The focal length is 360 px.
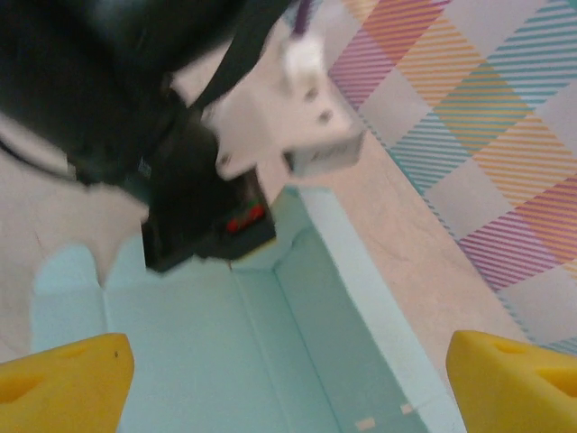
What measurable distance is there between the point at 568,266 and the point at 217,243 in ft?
1.534

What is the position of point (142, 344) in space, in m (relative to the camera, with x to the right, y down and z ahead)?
(-0.096, 0.086, 0.239)

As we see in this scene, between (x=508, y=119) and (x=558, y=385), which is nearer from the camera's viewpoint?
(x=558, y=385)

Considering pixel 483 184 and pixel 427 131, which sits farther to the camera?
pixel 427 131

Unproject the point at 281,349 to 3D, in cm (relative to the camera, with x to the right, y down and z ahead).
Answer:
(-0.2, 10.7, 28.6)

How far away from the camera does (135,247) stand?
10.69 inches

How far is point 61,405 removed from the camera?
2.64 inches

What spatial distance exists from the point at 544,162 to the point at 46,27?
0.505 meters

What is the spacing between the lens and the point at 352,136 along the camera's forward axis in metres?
0.182

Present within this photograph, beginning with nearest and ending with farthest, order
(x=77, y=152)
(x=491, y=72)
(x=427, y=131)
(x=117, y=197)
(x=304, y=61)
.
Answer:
(x=77, y=152) < (x=304, y=61) < (x=117, y=197) < (x=491, y=72) < (x=427, y=131)

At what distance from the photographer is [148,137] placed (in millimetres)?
148

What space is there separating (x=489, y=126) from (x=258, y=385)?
16.77 inches

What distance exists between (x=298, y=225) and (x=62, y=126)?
0.154 meters

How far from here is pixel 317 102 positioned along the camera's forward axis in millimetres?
186

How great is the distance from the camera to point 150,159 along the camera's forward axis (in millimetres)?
155

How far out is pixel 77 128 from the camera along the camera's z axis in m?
0.130

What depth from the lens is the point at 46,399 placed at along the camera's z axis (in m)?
0.063
